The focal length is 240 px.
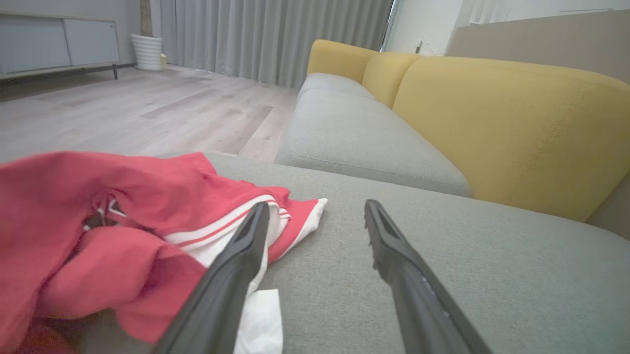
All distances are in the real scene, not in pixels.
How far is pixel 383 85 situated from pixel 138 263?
77.26 inches

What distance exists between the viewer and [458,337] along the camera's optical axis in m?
0.052

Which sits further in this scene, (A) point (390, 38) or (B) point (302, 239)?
(A) point (390, 38)

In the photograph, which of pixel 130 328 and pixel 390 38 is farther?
pixel 390 38

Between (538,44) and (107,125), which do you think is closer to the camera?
(538,44)

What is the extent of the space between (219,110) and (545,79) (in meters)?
1.936

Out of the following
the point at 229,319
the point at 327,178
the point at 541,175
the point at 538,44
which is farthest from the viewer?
the point at 538,44

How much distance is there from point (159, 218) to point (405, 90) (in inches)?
59.73

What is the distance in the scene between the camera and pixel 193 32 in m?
3.214

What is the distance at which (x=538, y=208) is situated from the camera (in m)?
0.614

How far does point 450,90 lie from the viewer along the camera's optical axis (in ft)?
3.096

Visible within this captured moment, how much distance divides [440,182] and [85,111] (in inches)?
77.90

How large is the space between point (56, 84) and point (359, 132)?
8.131 ft

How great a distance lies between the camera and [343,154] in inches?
25.29

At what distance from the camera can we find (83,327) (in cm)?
16.8

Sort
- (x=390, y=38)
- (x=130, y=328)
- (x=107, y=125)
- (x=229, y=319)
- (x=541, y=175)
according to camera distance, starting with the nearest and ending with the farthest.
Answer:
(x=229, y=319)
(x=130, y=328)
(x=541, y=175)
(x=107, y=125)
(x=390, y=38)

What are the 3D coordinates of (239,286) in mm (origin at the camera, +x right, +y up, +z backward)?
(-23, -31, -74)

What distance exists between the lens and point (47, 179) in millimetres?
145

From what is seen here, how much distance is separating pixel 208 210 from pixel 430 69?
129.3 cm

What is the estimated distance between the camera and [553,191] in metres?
0.589

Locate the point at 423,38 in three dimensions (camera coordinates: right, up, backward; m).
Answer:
(0.926, 1.280, -2.016)

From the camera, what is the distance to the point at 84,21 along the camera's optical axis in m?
1.691

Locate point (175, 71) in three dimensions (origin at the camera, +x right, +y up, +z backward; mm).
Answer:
(-1790, 1498, -3027)
